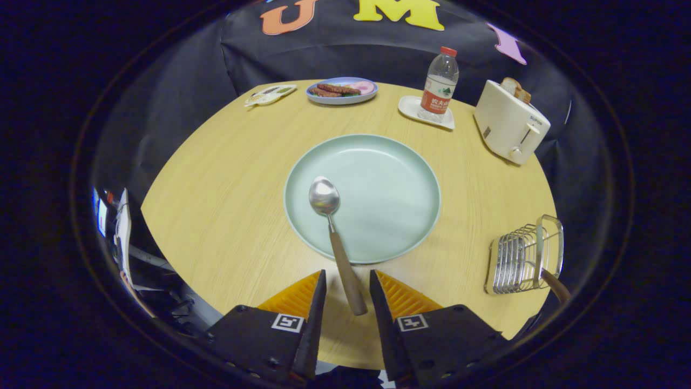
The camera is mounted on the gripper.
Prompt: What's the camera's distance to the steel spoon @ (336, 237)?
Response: Depth: 7.4 inches.

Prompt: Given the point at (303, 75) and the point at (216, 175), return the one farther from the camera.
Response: My answer is the point at (303, 75).

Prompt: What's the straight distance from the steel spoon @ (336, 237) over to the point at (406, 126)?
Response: About 12.1 inches apart.

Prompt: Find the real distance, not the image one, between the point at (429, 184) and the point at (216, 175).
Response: I'd say 15.8 inches.

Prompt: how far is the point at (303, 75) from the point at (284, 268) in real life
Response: Approximately 35.8 inches.

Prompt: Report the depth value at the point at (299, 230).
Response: 7.8 inches, roughly.

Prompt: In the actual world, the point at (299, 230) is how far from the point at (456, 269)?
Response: 8.1 inches or so.

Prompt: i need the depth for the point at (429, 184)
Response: Depth: 9.1 inches.

